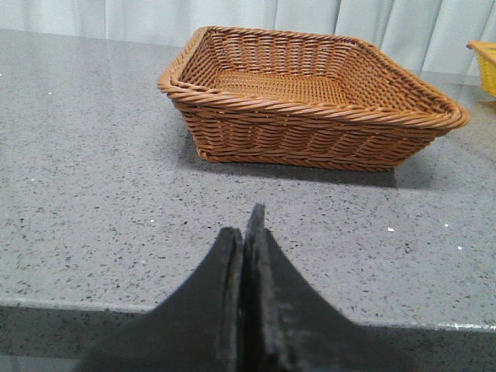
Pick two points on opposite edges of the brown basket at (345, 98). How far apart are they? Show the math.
Real span ≈ 23.4 cm
Opposite edges: (163, 90), (463, 108)
Apparent span = sqrt((463 - 163)^2 + (108 - 90)^2) = 301 px
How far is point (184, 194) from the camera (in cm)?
27.7
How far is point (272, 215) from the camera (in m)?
0.263
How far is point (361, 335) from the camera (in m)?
0.063
